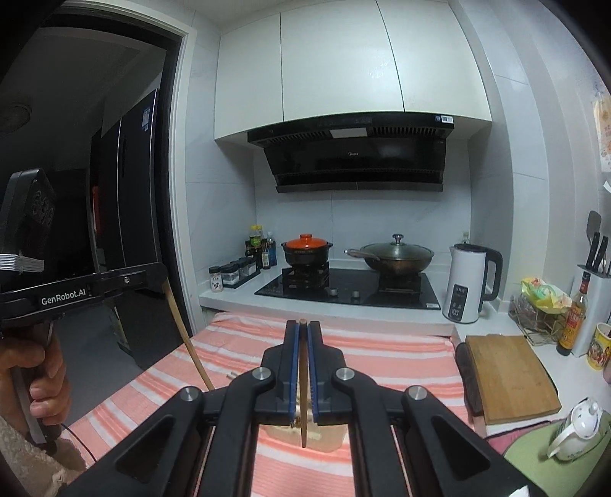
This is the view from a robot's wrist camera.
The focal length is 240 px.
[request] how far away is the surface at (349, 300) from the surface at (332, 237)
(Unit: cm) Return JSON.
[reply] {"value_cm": 52.5}
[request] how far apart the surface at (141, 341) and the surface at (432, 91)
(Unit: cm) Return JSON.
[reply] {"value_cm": 211.9}
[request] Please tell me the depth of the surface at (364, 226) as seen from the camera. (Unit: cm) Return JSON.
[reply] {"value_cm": 122.9}
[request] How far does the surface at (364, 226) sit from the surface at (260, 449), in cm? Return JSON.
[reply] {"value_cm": 112.9}
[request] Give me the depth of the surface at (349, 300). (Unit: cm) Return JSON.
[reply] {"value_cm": 87.1}
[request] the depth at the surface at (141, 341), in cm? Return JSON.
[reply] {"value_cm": 128.4}
